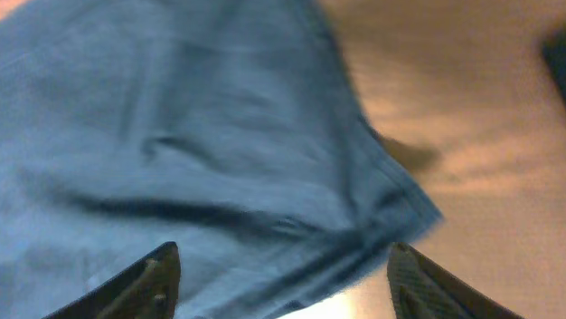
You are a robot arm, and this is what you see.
the spot at <148, 22> z distance from camera: 21.4 centimeters
dist the spot at <189, 117> to the spot at <139, 164>: 5.6 centimeters
the spot at <334, 238> to the spot at <474, 183> straight line: 10.5 centimeters
